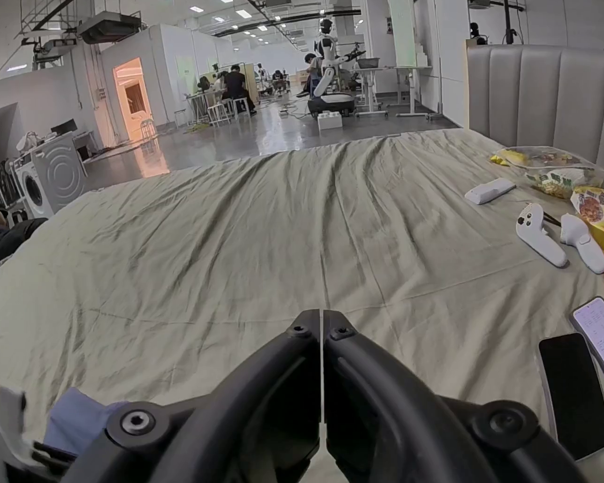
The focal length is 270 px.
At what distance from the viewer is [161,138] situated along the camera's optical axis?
5355 mm

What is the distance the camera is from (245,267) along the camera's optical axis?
452mm

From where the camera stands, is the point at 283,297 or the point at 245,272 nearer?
the point at 283,297

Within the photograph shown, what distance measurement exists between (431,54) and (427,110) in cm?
87.5

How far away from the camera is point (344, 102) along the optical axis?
3479 millimetres

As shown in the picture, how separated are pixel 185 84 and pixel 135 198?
701.5 cm

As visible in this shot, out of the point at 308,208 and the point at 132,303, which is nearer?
the point at 132,303

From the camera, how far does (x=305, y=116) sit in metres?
4.228

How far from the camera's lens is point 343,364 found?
0.082 meters

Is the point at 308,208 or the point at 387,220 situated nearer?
the point at 387,220

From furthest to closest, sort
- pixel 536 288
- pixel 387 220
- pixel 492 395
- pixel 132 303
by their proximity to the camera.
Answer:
pixel 387 220 > pixel 132 303 > pixel 536 288 > pixel 492 395

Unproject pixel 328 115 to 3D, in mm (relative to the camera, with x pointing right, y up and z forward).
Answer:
(335, 1635, 3173)

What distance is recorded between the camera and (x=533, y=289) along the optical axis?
28.2 cm

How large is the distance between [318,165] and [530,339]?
2.328 ft

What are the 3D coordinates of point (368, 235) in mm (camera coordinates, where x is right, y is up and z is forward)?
(119, 10, 468)

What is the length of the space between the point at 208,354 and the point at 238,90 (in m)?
5.817

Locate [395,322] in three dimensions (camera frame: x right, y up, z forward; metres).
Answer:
(0.115, -0.105, 0.314)

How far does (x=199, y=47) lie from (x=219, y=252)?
787.2cm

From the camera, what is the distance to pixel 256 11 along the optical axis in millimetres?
5259

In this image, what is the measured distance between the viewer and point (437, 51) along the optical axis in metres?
2.412

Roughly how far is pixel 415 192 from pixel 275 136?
3.334 meters

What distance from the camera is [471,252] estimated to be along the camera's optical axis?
374 mm

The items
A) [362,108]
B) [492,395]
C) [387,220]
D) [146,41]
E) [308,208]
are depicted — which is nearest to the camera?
[492,395]
